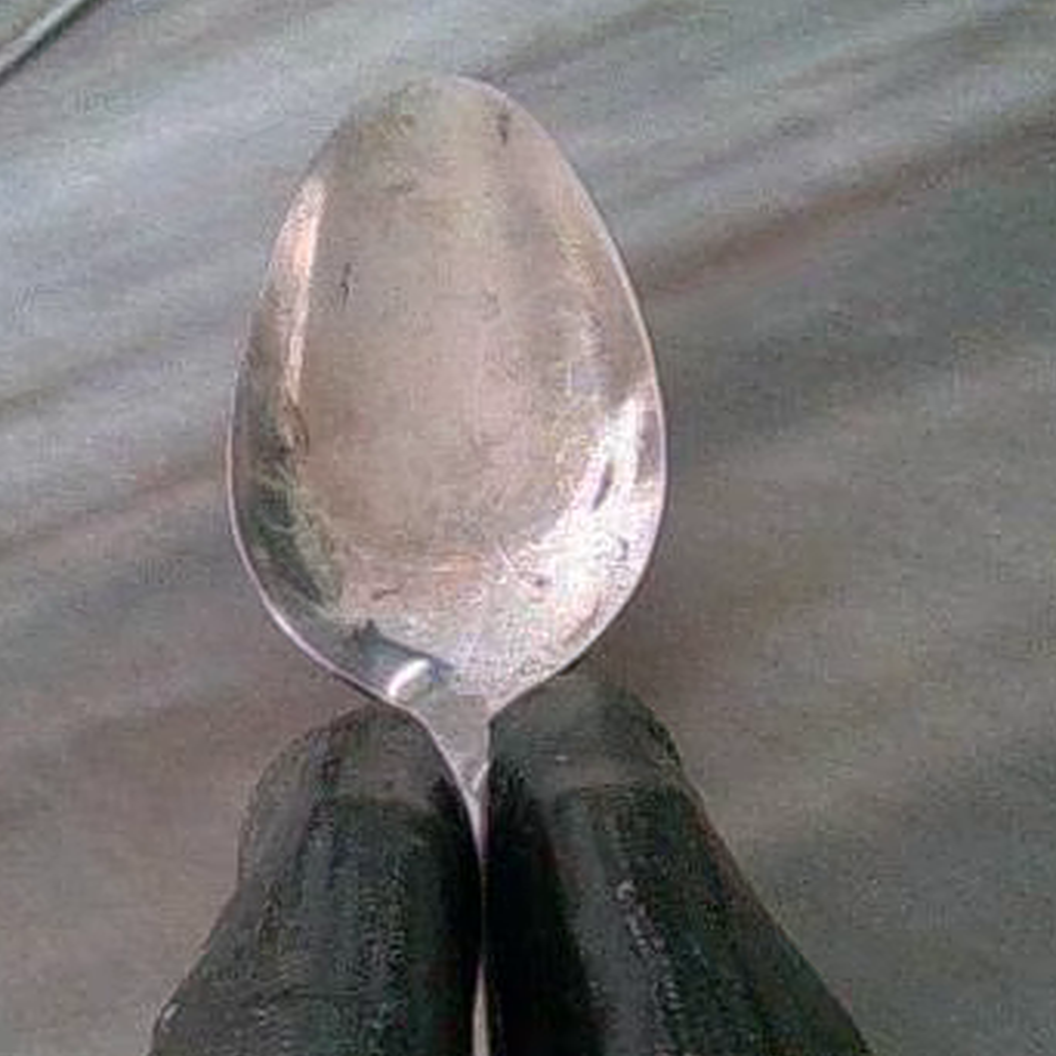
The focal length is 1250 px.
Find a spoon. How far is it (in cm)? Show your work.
Pixel: (446, 406)
Endpoints: (316, 658), (579, 182)
Apparent size = sqrt((579 - 316)^2 + (658 - 182)^2) = 544 px
Real size ≈ 5.1 cm
Depth = focal length * real size / apparent size = 1250 * 5.1 / 544 = 11.7 cm
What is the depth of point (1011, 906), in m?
0.091
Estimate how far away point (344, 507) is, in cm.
11.7
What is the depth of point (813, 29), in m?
0.180
